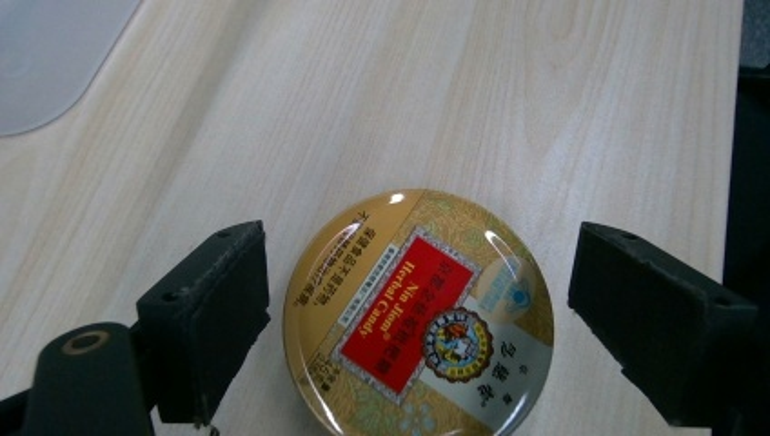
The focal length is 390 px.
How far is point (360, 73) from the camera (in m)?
0.146
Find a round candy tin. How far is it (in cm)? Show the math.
Position in the image: (418, 317)
Edge pixels: (283, 314), (550, 310)
Size in the image = sqrt((550 - 283)^2 + (314 - 310)^2) = 267 px
Actual size: about 6.9 cm
Depth = focal length * actual size / size in the image = 390 * 6.9 / 267 = 10.1 cm
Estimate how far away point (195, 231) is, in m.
0.128
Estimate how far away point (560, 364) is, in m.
0.121
